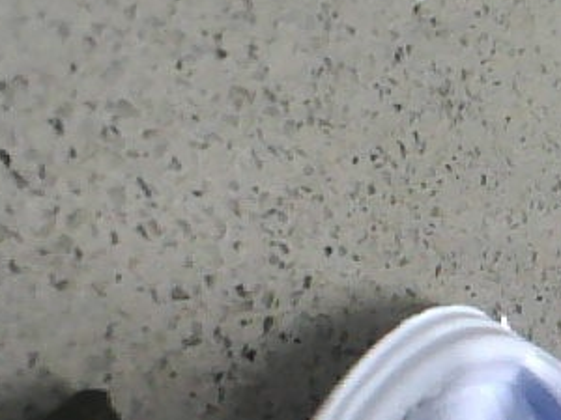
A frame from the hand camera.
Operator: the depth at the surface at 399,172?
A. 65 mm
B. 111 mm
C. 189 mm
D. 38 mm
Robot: C
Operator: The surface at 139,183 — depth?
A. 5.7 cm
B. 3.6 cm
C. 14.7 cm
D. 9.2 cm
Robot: C
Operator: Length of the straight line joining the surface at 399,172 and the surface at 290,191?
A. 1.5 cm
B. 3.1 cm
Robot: B
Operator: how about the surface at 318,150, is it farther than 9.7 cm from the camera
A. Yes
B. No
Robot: A
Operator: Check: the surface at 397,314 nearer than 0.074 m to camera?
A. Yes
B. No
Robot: B
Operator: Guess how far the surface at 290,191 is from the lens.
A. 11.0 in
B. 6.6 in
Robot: B
